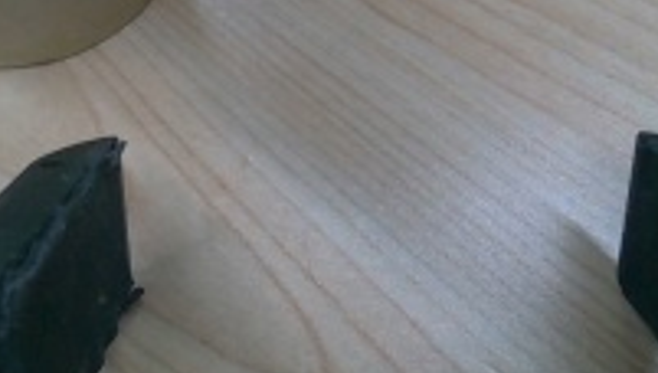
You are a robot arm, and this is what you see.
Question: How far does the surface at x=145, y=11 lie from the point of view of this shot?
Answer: I'd say 12.5 cm.

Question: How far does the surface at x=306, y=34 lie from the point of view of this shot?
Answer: I'd say 12.4 cm.

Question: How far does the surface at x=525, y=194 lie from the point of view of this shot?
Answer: I'd say 11.1 cm.

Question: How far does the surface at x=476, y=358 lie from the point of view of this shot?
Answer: I'd say 10.1 cm.

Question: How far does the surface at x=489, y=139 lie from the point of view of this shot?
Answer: I'd say 11.6 cm.

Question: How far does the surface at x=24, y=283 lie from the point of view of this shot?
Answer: I'd say 6.2 cm.

